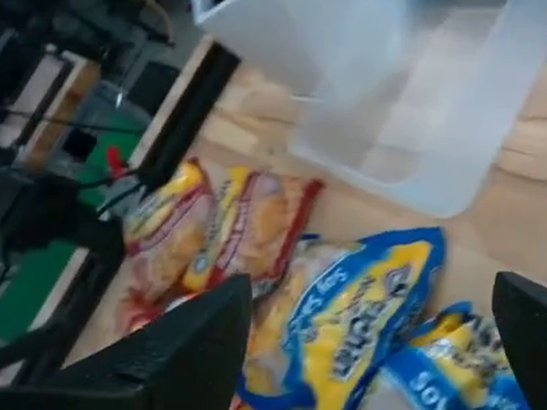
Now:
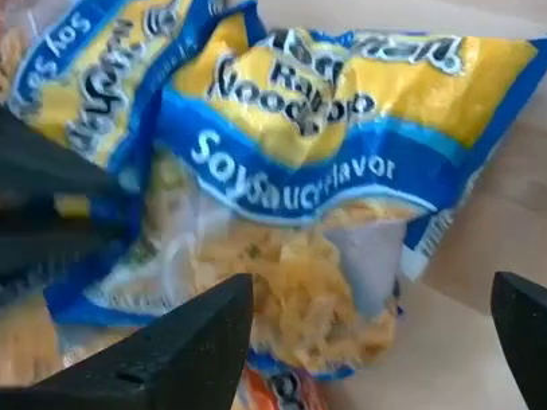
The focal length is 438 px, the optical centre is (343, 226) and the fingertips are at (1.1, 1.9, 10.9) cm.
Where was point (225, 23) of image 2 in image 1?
[449, 317]
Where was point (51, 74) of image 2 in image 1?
[318, 307]
